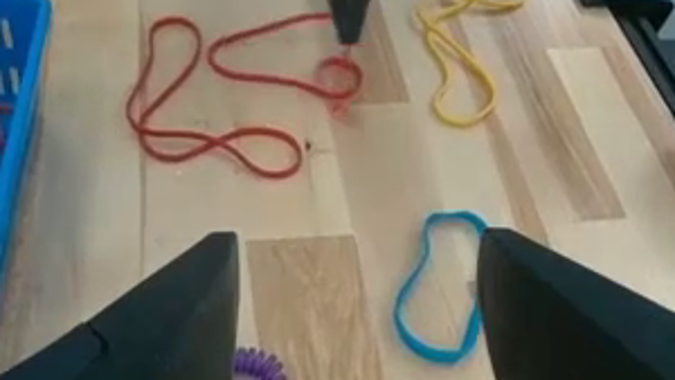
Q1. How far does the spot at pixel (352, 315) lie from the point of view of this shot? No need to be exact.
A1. around 29 centimetres

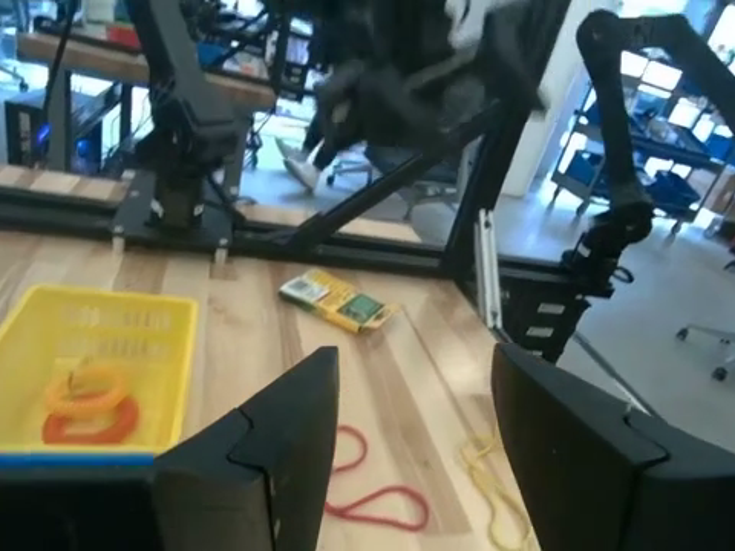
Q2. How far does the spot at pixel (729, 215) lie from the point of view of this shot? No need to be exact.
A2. around 448 centimetres

